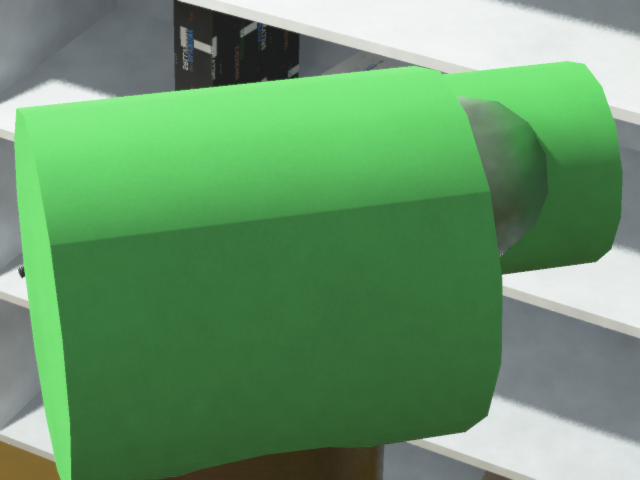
**The point at (342, 302) and the point at (78, 41): which is further from the camera?
A. the point at (78, 41) B. the point at (342, 302)**
A.

**Do you think the point at (484, 72) or the point at (150, 168) is closer to the camera?
A. the point at (150, 168) B. the point at (484, 72)**
A.

**please estimate depth for the point at (22, 25)
A. 45 cm B. 209 cm C. 97 cm**
B.

